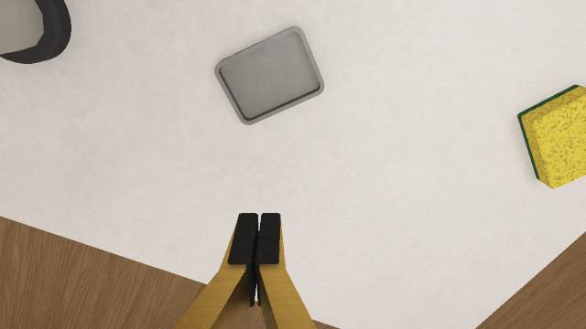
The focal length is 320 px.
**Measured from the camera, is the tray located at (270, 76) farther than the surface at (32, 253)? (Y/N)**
N

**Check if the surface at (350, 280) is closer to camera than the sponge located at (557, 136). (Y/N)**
N

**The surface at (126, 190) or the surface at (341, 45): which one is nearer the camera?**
surface at (341, 45)

